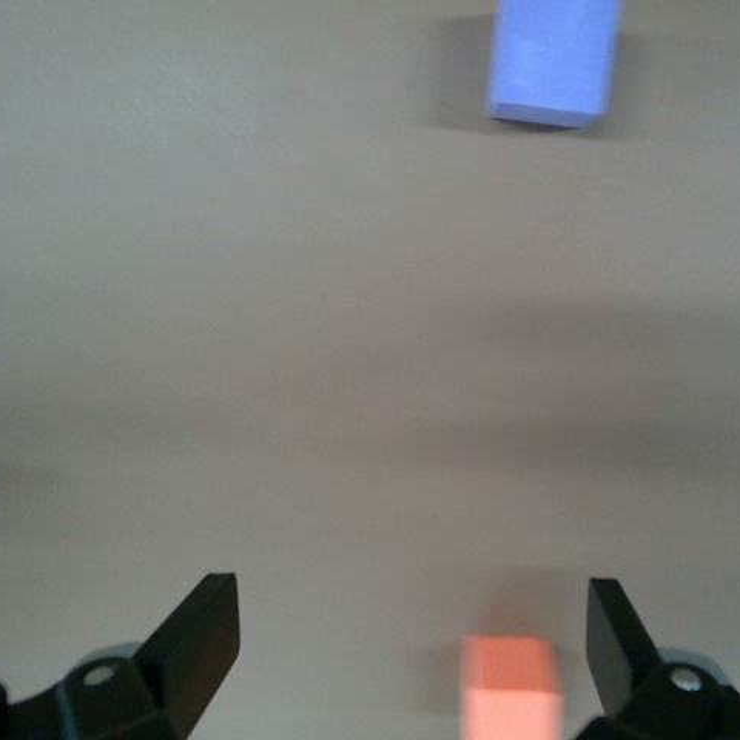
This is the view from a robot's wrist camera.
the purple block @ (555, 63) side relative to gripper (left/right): Right.
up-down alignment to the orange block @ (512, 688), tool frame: 20.3 centimetres down.
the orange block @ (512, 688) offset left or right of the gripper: 5.4 centimetres to the right.
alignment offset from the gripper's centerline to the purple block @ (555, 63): 6.5 centimetres to the right; 20.5 centimetres up.
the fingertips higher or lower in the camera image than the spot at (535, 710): Higher.
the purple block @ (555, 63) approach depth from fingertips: 17.7 centimetres.
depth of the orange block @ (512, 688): 43.6 centimetres.
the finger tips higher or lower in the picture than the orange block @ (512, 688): Higher.
